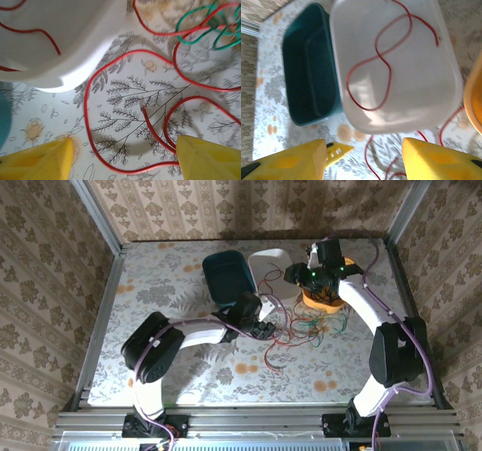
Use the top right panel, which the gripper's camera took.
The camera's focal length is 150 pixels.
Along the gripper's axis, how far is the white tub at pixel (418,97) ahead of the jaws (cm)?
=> 13.2
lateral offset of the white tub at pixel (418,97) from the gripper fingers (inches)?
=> right by 3.4
